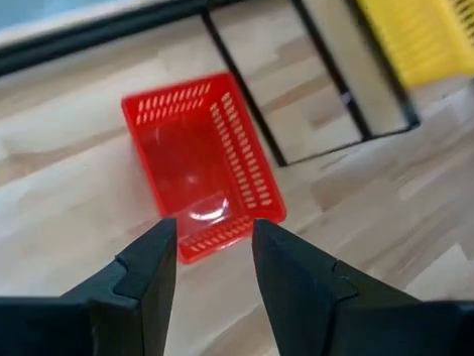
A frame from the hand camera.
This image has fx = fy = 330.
Q: Would the tool's pointing direction hit within 3 cm of the red basket near x=205, y=165? (Y/N)
A: N
Q: What two moves in the plane perpendicular to the gripper's axis would put the TCP in line with the yellow basket near x=443, y=31? Answer in a sentence.
A: The horizontal and vertical correction to target the yellow basket near x=443, y=31 is 14.5 cm to the right and 7.2 cm up.
Q: How far away along the pointing direction is the red basket near x=205, y=165 from the gripper fingertips? Answer in a sentence.
A: Along the tool axis, the red basket near x=205, y=165 sits beyond the tool tip by 23.9 cm.
